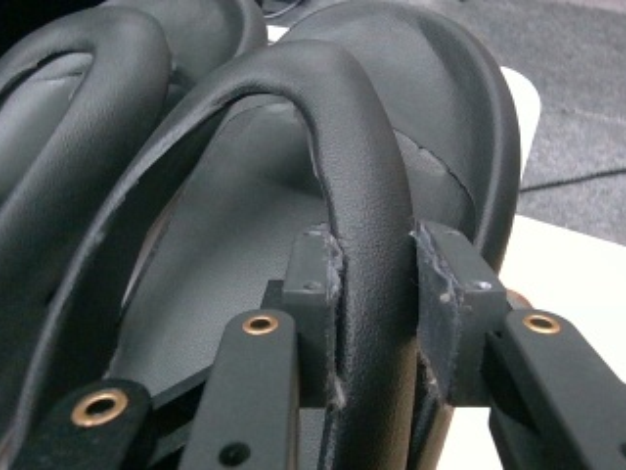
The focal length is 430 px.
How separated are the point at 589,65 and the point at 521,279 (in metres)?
1.106

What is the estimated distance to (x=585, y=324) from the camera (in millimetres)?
282

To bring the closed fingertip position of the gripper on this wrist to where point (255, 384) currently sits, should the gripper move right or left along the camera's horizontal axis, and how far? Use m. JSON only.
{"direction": "left", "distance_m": 0.024}

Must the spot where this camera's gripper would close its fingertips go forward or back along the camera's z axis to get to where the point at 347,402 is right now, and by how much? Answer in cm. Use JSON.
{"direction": "back", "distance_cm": 2.7}

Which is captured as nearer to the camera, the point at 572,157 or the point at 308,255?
the point at 308,255

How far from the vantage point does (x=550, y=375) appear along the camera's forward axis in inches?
2.27

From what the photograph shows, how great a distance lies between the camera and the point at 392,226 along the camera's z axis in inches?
3.71

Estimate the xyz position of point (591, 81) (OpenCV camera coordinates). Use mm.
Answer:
(742, -409, 1074)

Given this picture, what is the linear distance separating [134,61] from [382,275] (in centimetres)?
13.5

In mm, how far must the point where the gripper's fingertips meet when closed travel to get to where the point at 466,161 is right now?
60

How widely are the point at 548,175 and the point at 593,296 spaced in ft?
2.691

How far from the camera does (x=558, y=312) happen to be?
0.949 feet

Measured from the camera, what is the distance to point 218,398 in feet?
0.187

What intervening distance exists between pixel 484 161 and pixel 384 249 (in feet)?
0.224

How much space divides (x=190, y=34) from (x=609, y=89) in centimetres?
122.0

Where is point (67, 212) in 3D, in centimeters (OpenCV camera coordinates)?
(-7.8, -0.7, 14.2)

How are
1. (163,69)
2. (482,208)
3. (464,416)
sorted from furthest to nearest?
1. (464,416)
2. (163,69)
3. (482,208)

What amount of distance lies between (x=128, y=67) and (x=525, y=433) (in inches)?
6.70

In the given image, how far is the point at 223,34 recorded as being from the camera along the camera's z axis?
0.214 m

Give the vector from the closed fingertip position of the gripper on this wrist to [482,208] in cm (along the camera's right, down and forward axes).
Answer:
(3.6, -1.5, 1.8)

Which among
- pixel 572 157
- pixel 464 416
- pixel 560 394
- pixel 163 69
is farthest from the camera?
pixel 572 157

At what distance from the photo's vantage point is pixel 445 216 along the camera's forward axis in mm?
136

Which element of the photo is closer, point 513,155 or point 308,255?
point 308,255

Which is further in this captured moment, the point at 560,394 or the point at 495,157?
the point at 495,157

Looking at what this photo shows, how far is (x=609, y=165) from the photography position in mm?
970

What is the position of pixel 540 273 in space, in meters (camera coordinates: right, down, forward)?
(0.168, 0.028, 0.302)

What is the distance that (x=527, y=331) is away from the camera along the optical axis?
2.62 inches
